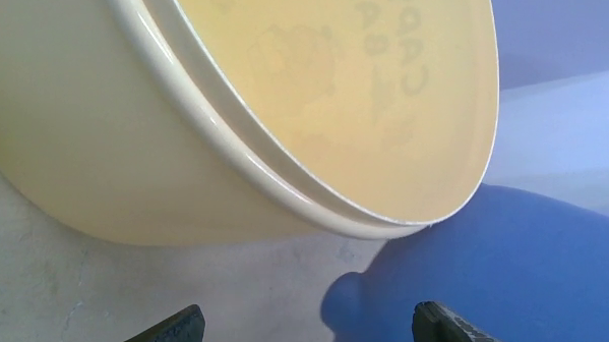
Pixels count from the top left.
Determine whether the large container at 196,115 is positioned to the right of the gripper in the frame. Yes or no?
No

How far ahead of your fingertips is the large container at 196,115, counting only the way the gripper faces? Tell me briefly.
The gripper's remaining advance to be level with the large container at 196,115 is 2.4cm.

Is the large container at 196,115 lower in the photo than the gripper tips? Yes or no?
No.

